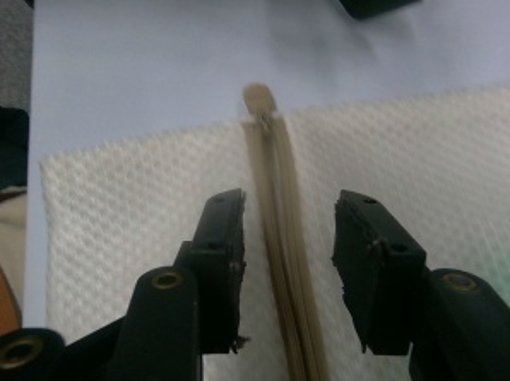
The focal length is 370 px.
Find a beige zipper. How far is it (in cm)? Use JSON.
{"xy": [267, 134], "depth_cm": 14.1}
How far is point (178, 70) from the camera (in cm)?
15.5
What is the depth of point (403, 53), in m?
0.155
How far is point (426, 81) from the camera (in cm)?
15.1
